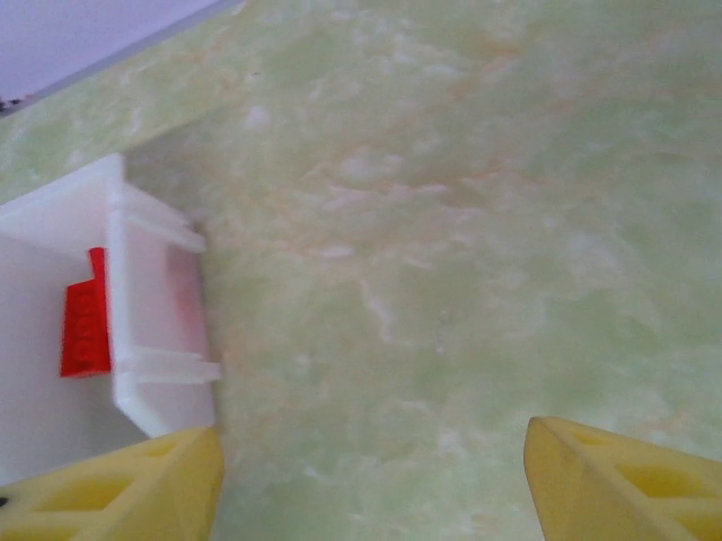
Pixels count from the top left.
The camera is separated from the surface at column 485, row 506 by 21.4 cm.
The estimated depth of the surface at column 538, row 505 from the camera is 8.7 cm.
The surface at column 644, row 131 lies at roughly 23.2 cm from the camera.
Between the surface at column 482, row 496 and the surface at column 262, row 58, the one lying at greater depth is the surface at column 262, row 58.
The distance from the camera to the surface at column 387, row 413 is 24.1 cm.
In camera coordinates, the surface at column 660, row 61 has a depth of 23.8 cm.
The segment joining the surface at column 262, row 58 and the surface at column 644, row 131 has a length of 26.7 cm.
